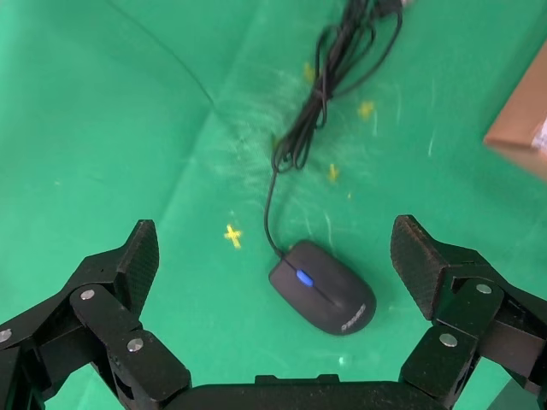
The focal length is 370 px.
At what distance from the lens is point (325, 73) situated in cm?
28.6

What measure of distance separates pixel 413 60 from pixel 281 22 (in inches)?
4.51

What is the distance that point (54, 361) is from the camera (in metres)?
0.090

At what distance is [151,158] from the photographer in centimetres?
28.6

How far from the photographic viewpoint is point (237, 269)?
33.2 cm

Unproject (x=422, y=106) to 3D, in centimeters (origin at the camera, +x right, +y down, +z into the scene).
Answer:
(12.6, -8.4, 32.6)

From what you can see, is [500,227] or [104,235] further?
[500,227]

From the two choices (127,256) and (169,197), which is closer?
(127,256)

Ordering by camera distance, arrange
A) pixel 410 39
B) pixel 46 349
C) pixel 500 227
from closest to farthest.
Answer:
1. pixel 46 349
2. pixel 410 39
3. pixel 500 227

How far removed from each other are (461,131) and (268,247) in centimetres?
20.1

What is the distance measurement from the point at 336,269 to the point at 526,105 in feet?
0.675

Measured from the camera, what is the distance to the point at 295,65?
291 mm

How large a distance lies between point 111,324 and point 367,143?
0.279m

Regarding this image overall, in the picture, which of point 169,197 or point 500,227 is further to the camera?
point 500,227

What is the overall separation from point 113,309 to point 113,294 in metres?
0.014

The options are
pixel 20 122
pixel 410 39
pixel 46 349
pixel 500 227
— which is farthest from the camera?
pixel 500 227

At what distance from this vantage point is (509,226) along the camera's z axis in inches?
15.17

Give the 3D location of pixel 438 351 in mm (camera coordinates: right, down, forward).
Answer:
(34, 31, 80)

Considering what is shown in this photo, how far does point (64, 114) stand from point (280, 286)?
0.731 feet

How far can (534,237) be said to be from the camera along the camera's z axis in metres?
0.397

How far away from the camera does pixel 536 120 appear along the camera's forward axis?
29.9 centimetres

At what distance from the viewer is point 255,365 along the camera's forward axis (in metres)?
0.367

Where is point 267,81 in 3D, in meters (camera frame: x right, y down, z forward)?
(-0.006, -0.095, 0.289)
